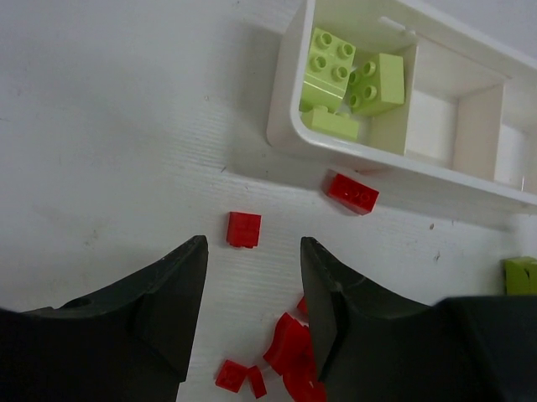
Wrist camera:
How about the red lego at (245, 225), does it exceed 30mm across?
No.
